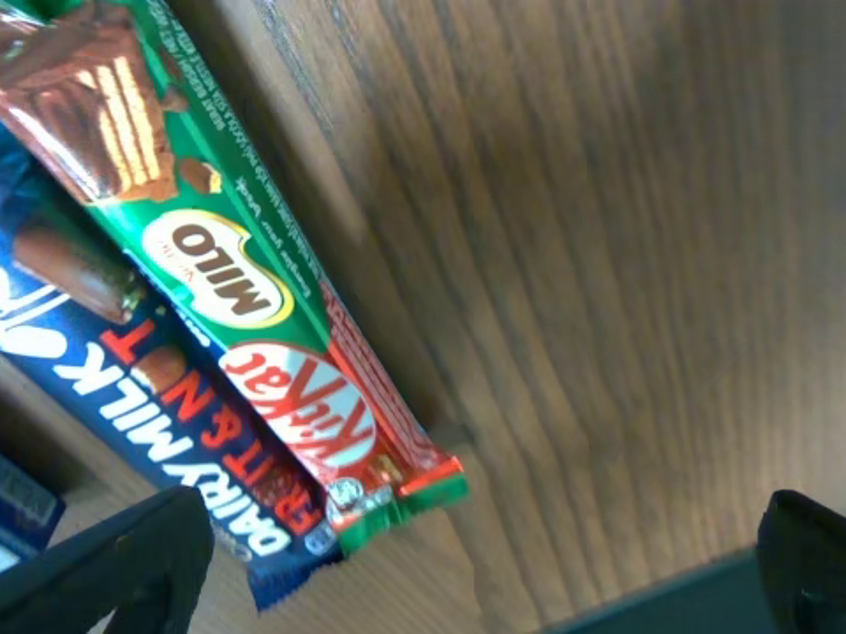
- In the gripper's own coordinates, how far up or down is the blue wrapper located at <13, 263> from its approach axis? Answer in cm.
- 3.7 cm up
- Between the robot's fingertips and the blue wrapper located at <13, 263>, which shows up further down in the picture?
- the robot's fingertips
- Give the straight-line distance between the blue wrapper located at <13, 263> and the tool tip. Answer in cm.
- 9.1 cm
